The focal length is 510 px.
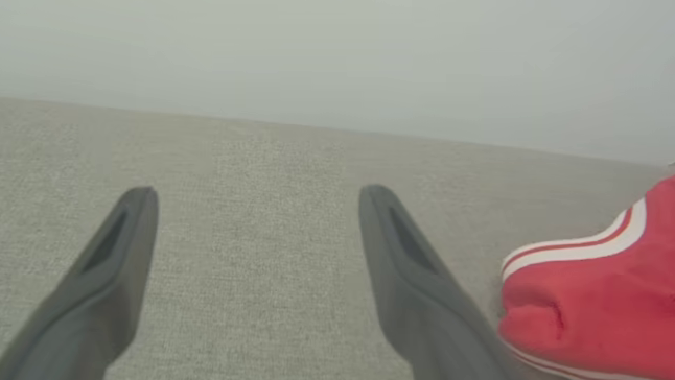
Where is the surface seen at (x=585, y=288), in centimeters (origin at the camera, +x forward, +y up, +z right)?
(24.9, -4.5, 11.2)

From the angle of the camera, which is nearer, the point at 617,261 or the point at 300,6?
the point at 617,261

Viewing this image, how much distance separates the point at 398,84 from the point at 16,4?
439 mm

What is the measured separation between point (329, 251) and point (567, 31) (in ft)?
1.523

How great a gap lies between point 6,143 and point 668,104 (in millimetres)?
742

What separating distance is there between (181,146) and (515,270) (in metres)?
0.246

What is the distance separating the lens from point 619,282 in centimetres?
25.0

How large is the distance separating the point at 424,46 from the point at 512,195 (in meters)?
0.260

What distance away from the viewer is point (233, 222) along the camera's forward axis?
1.008ft

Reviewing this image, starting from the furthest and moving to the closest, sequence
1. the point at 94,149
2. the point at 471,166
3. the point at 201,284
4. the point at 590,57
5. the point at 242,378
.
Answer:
the point at 590,57 → the point at 471,166 → the point at 94,149 → the point at 201,284 → the point at 242,378

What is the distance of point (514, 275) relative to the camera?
0.887 ft

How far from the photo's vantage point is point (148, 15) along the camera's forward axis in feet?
1.736

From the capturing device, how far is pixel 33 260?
0.250 m

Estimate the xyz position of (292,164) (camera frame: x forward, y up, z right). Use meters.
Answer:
(0.384, 0.019, -0.036)

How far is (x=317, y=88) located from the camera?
603 millimetres

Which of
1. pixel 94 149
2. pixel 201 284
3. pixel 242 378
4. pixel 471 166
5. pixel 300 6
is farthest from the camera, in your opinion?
pixel 300 6

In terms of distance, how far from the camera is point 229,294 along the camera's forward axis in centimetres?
25.9

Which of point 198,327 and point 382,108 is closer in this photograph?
point 198,327

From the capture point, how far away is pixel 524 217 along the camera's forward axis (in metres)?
0.376

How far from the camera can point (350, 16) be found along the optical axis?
1.850ft

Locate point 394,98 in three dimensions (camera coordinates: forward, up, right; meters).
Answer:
(0.626, 0.111, 0.066)

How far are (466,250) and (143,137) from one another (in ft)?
0.814

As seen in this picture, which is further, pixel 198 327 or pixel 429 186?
pixel 429 186
